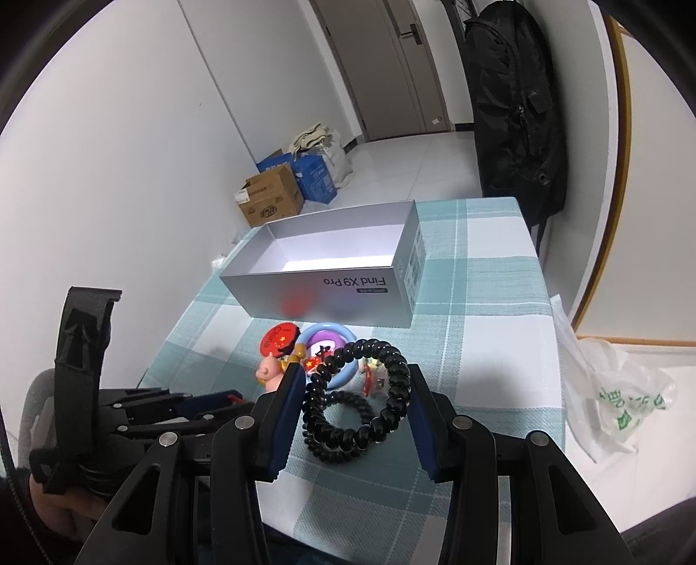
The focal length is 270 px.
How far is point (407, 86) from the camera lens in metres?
1.76

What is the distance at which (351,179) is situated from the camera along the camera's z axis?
1.65 meters

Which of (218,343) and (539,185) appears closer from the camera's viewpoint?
(218,343)

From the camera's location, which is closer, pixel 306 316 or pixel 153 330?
pixel 306 316

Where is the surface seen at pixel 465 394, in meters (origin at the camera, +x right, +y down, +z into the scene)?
(0.072, 0.061, 0.156)

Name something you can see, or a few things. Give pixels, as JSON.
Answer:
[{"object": "black coil hair tie", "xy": [370, 391]}]

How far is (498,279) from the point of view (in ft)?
0.69

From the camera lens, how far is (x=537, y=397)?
5.25 inches

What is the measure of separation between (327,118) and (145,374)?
2273mm

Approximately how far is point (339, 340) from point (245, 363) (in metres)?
0.10

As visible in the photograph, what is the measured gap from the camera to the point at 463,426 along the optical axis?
0.231 ft

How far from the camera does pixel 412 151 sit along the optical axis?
1763 millimetres

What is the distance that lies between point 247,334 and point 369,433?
0.683 feet

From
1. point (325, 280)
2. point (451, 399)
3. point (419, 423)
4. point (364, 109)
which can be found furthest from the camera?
point (364, 109)

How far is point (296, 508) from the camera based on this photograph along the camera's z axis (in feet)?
0.43

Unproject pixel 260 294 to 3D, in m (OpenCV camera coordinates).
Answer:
(-0.089, -0.006, 0.243)

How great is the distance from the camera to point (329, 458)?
0.500 feet

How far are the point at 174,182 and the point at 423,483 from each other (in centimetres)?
126.4
